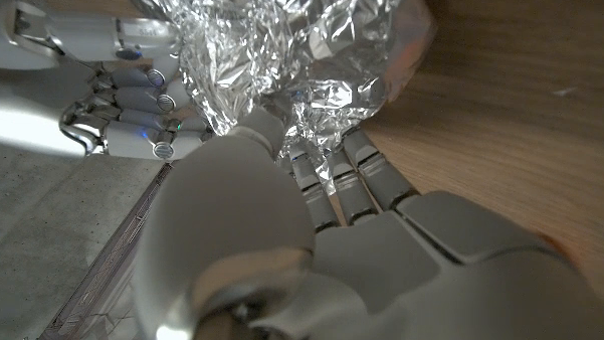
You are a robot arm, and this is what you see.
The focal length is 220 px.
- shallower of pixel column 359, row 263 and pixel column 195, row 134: pixel column 359, row 263
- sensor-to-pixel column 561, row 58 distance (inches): 3.3
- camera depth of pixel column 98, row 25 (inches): 5.0
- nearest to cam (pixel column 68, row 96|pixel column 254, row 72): pixel column 254, row 72
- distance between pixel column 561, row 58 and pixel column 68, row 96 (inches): 10.0
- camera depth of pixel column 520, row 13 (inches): 3.2
